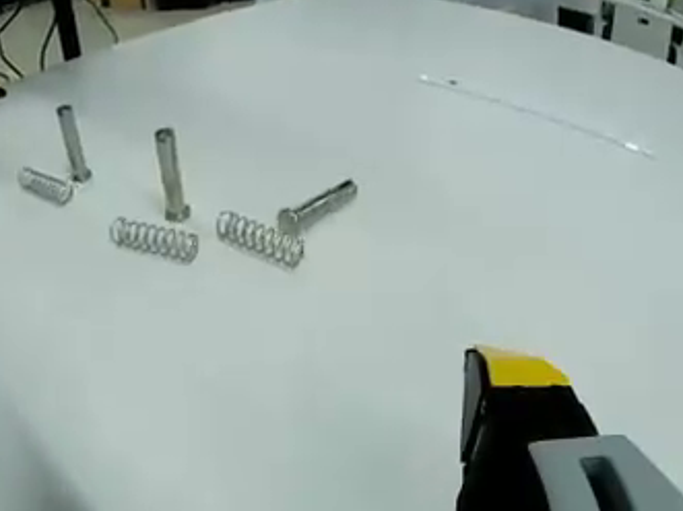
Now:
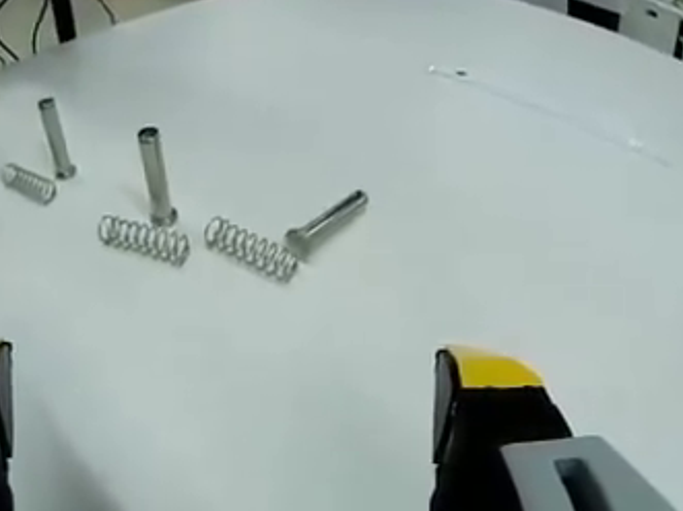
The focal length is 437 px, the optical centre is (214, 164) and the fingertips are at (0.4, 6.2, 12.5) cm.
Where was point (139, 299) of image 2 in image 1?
[147, 296]
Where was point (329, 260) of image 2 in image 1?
[321, 244]
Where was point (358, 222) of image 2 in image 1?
[347, 209]
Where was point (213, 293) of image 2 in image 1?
[219, 287]
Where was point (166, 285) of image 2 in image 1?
[174, 281]
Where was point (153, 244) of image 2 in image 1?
[163, 242]
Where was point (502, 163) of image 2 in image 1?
[491, 161]
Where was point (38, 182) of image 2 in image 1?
[55, 185]
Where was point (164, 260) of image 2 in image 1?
[173, 258]
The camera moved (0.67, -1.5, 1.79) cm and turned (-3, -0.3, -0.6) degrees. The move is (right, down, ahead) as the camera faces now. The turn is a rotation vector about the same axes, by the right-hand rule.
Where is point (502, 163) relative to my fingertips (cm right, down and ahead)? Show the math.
Same point in image 1: (491, 161)
Lens distortion: noticeable, but triangulation still works here
Without the rotation = (491, 161) rotated by (3, 0.3, 0.6) degrees = (495, 141)
Shift in y = 141 − 163 = -22 px
Pixels from centre = 141 − 164 = -23 px
Depth = (focal length × move down − pixels from centre × move ahead) / shift = (437 × (-1.5) − (-23) × 1.79) / (-22) = (-655.5 − (-41.17)) / (-22) = -614.33 / (-22) = 27.9 cm
Right of the camera ≈ 21.7 cm
Down from the camera ≈ 0.0 cm
Offset = (right, down, depth) − fingertips = (21.7, 0.0, 27.9) − (0.4, 6.2, 12.5) = (21.3, -6.2, 15.4) cm
Would closing now pinch that exact spot? no
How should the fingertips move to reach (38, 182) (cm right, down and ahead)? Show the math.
Same point in image 1: (55, 185)
Lens distortion: small
Without the rotation = (55, 185) rotated by (3, 0.3, 0.6) degrees = (58, 160)
Shift in y = 160 − 182 = -22 px
Pixels from centre = 160 − 164 = -4 px
Depth = (focal length × move down − pixels from centre × move ahead) / shift = (437 × (-1.5) − (-4) × 1.79) / (-22) = (-655.5 − (-7.16)) / (-22) = -648.34 / (-22) = 29.5 cm
Right of the camera ≈ -12.7 cm
Down from the camera ≈ 1.3 cm
Offset = (right, down, depth) − fingertips = (-12.7, 1.3, 29.5) − (0.4, 6.2, 12.5) = (-13.1, -4.9, 17.0) cm
Would closing now pinch that exact spot? no
